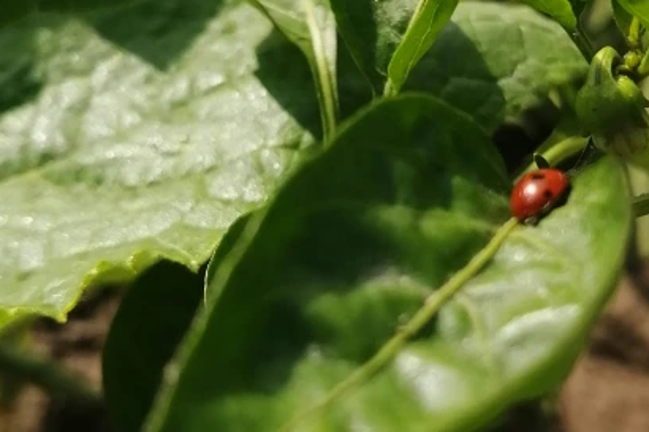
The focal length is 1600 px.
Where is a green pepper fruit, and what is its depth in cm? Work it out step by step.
Position in the image: (613, 106)
Edges: (599, 51), (627, 155)
Apparent span = √((627 − 599)² + (155 − 51)²) = 108 px
Physical span ≈ 1.4 cm
Distance = focal length × physical span ÷ apparent span = 1600 × 1.4 ÷ 108 = 20.7 cm
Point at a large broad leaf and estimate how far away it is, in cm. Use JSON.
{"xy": [360, 333], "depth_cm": 17.1}
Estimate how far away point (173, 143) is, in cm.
25.0
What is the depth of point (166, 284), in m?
0.25
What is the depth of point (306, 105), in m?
0.25
